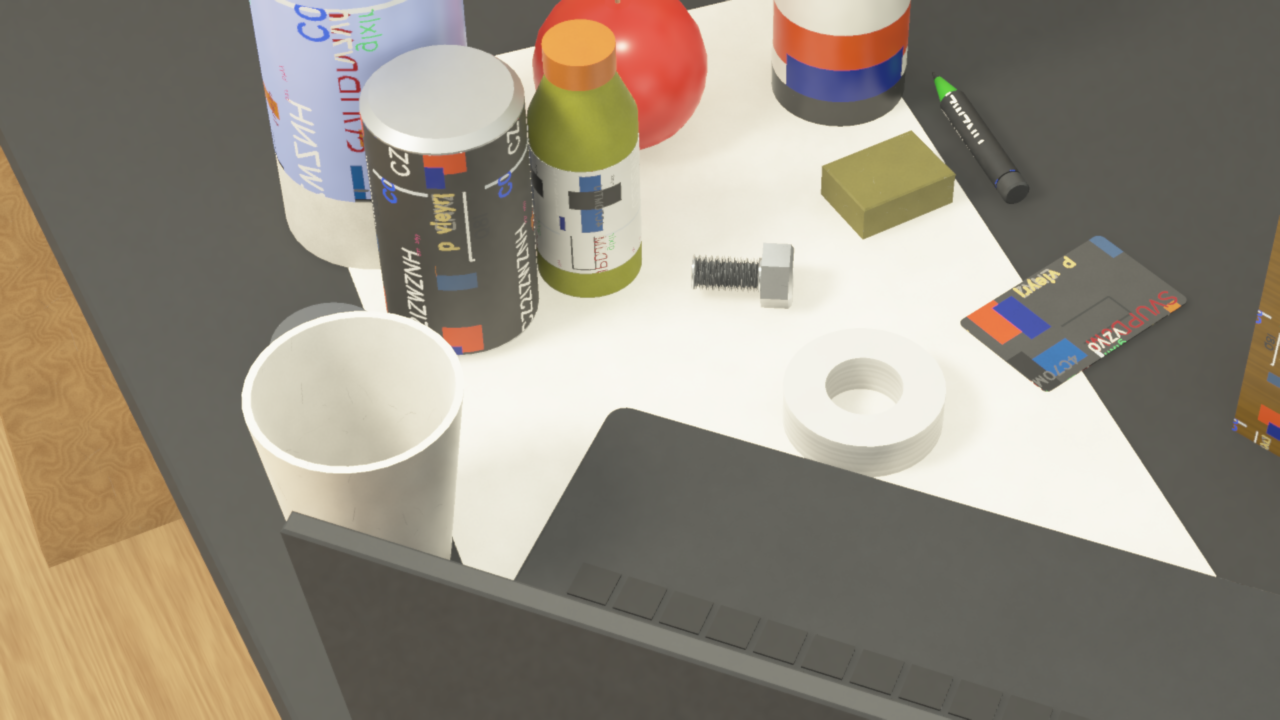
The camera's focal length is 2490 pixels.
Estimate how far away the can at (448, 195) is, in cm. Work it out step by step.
Real size ≈ 13.3 cm
Endpoints: (437, 45), (461, 356)
Size in the image = √((461 − 437)² + (356 − 45)²) = 312 px
Depth = focal length × real size ÷ size in the image = 2490 × 13.3 ÷ 312 = 106.1 cm
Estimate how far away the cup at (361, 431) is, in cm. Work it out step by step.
Real size ≈ 7.8 cm
Endpoints: (246, 422), (459, 439)
Size in the image = √((459 − 246)² + (439 − 422)²) = 214 px
Depth = focal length × real size ÷ size in the image = 2490 × 7.8 ÷ 214 = 90.8 cm
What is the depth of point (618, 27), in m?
1.09
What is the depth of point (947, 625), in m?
0.94
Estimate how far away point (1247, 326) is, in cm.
106.1
